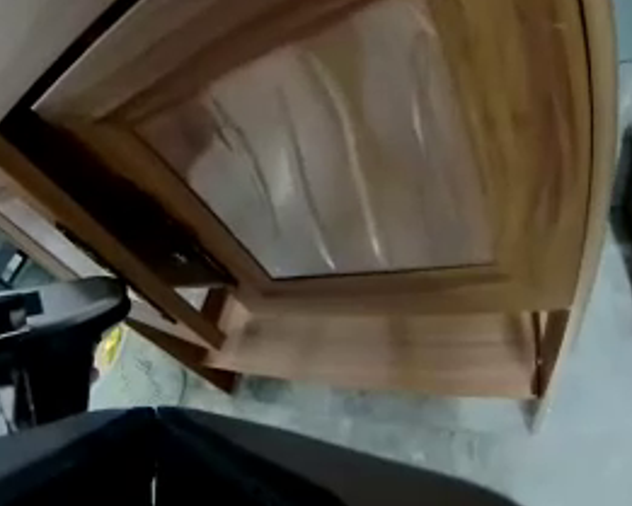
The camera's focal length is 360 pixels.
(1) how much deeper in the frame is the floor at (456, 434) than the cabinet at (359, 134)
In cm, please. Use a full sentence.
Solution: Depth-wise, the floor at (456, 434) exceeds the cabinet at (359, 134) by 40.4 centimeters.
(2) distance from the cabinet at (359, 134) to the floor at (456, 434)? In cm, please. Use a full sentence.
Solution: In the real scene, the cabinet at (359, 134) and the floor at (456, 434) are separated by 56.7 centimeters, point to point.
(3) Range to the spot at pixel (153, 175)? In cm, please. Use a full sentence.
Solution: Relative to the camera, the spot at pixel (153, 175) sits at a depth of 22.2 centimeters.
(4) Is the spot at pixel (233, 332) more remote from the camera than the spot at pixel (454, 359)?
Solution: Yep.
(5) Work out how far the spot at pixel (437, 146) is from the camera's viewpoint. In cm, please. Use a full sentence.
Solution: Measured from the camera, the spot at pixel (437, 146) is 18.3 centimeters away.
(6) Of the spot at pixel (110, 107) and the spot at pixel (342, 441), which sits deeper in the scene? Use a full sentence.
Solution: When the spot at pixel (110, 107) and the spot at pixel (342, 441) are compared by camera distance, the farther is the spot at pixel (342, 441).
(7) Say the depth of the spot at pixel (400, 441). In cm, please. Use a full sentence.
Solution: Relative to the camera, the spot at pixel (400, 441) sits at a depth of 61.1 centimeters.
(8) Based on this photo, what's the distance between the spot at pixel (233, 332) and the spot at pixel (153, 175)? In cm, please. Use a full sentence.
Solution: Taking depth into account, the spot at pixel (233, 332) and the spot at pixel (153, 175) are 52.4 centimeters apart.
